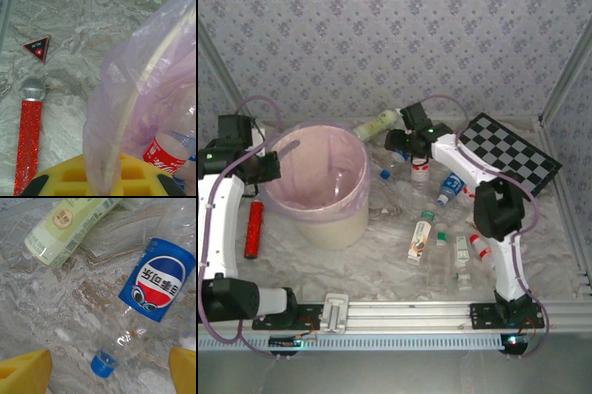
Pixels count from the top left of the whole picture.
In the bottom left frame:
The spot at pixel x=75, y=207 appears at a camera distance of 0.22 meters.
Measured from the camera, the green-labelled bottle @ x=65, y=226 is 0.22 meters away.
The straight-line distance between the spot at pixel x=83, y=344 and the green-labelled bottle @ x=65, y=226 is 0.17 meters.
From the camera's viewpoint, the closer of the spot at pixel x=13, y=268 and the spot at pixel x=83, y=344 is the spot at pixel x=83, y=344.
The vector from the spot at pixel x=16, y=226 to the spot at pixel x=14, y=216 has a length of 0.03 meters.
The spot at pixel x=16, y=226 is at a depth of 0.36 meters.
